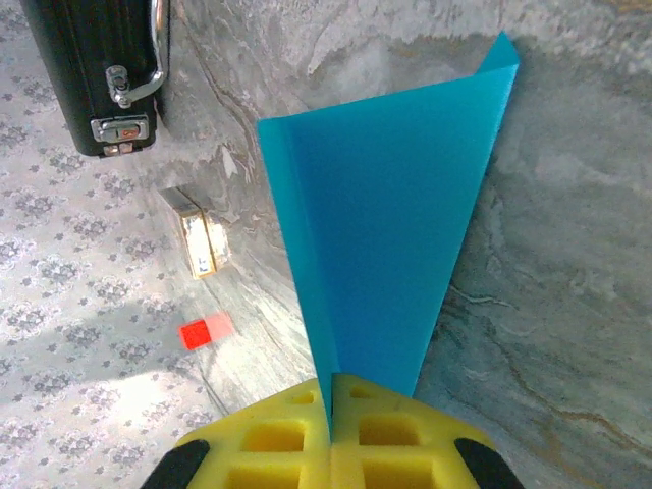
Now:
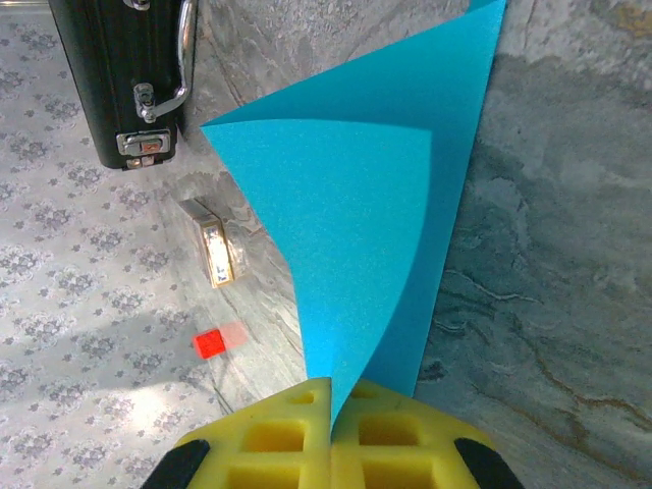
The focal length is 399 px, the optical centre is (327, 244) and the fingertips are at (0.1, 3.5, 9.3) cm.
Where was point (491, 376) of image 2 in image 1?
[465, 381]
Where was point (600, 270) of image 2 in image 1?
[577, 275]
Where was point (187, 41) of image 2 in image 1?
[161, 21]
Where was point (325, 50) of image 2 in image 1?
[294, 30]
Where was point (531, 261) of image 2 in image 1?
[505, 263]
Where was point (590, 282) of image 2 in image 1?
[566, 288]
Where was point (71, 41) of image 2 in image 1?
[35, 18]
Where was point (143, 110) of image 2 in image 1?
[116, 94]
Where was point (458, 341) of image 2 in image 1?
[432, 344]
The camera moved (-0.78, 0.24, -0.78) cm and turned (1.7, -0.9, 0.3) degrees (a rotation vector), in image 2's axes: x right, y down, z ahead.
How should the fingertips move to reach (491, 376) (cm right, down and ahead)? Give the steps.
In image 1: (465, 381)
Lens distortion: small
Without the rotation = (465, 381) rotated by (-1.7, 0.9, -0.3) degrees = (474, 394)
Disparity in y = 394 - 376 = 18 px
Pixels from centre = 394 - 244 = 150 px
Depth = (focal length · move down - pixels from centre · move ahead) / disparity = (399 · 0.24 - 150 · (-0.78)) / 18 = (95.76 - (-117)) / 18 = 212.76 / 18 = 11.8 cm
Right of the camera = (x - centre x) · depth / focal length = (491 - 327) · 11.8 / 399 = 4.9 cm
Down from the camera = (y - centre y) · depth / focal length = (376 - 244) · 11.8 / 399 = 3.9 cm
From the fingertips = (right, down, depth) - fingertips = (4.9, 3.9, 11.8) - (0.1, 3.5, 9.3) = (4.8, 0.4, 2.5) cm
Would the fingertips close on that exact spot? no
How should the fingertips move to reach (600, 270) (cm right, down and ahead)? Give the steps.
In image 1: (577, 275)
Lens distortion: small
Without the rotation = (577, 275) rotated by (-1.7, 0.9, -0.3) degrees = (587, 286)
Disparity in y = 286 - 270 = 16 px
Pixels from centre = 286 - 244 = 42 px
Depth = (focal length · move down - pixels from centre · move ahead) / disparity = (399 · 0.24 - 42 · (-0.78)) / 16 = (95.76 - (-32.76)) / 16 = 128.52 / 16 = 8.0 cm
Right of the camera = (x - centre x) · depth / focal length = (600 - 327) · 8.0 / 399 = 5.5 cm
Down from the camera = (y - centre y) · depth / focal length = (270 - 244) · 8.0 / 399 = 0.5 cm
From the fingertips = (right, down, depth) - fingertips = (5.5, 0.5, 8.0) - (0.1, 3.5, 9.3) = (5.4, -3.0, -1.3) cm
Would the fingertips close on that exact spot? no
